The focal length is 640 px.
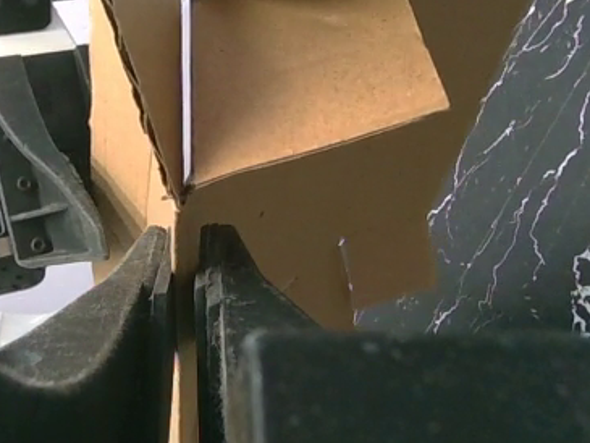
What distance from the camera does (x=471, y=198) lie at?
416mm

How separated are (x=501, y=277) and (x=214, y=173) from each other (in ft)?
0.948

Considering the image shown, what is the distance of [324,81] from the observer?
5.23 inches

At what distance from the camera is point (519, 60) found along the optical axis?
408 mm

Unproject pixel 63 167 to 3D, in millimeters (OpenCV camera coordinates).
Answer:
(-97, -22, 258)

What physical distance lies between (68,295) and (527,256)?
0.715m

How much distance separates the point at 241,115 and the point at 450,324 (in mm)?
306

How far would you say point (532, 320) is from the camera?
0.358 meters

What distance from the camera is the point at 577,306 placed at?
33.9 centimetres

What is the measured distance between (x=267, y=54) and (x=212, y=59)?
1.2 centimetres

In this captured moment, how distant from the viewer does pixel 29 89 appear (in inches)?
11.00

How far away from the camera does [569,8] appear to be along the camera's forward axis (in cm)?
38.3

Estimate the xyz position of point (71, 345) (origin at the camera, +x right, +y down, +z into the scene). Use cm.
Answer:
(-2.7, 1.5, 7.5)

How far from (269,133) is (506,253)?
0.285 metres

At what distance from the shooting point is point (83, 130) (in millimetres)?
306

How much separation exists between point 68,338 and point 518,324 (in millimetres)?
326

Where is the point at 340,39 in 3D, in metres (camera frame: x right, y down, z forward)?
(0.010, -0.039, 0.135)

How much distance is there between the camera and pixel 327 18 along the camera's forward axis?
0.137 metres
